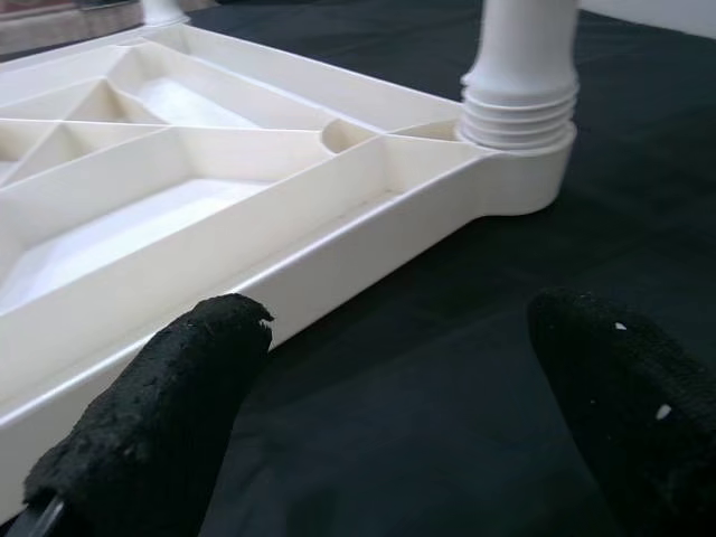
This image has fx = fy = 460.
[request] By what amount is the point at 407,397 deeper than the point at 614,489?
[reply] roughly 8.7 centimeters
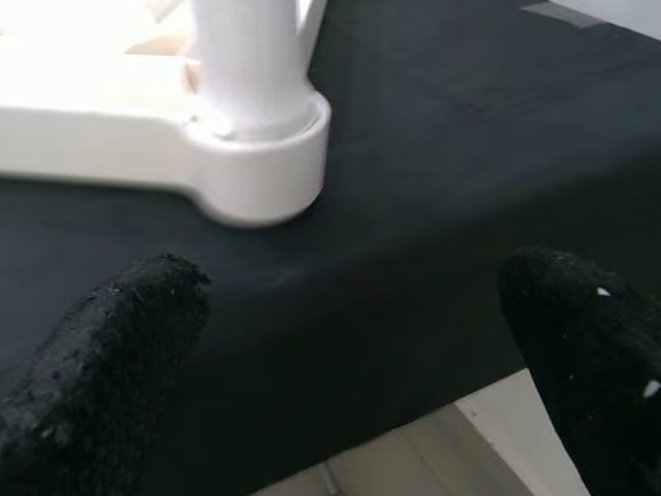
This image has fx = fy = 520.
[request] By what amount is the point at 571,104 deeper than the point at 323,130?
[reply] roughly 10.9 centimeters
